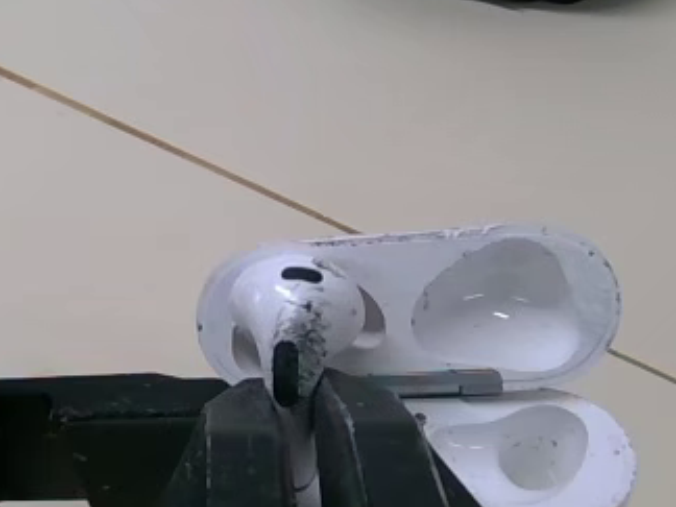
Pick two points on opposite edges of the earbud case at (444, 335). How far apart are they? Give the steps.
Actual size ≈ 4.8 cm
Opposite edges: (307, 242), (635, 465)
Apparent size = √((635 - 307)² + (465 - 242)²) = 397 px
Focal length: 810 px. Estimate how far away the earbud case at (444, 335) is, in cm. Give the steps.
Depth = focal length × actual size / apparent size = 810 × 4.8 / 397 = 9.8 cm
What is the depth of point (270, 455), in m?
0.075
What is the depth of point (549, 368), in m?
0.103
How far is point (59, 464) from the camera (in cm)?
14.0
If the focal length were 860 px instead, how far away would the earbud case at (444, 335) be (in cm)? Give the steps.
Depth = focal length × actual size / apparent size = 860 × 4.8 / 397 = 10.4 cm
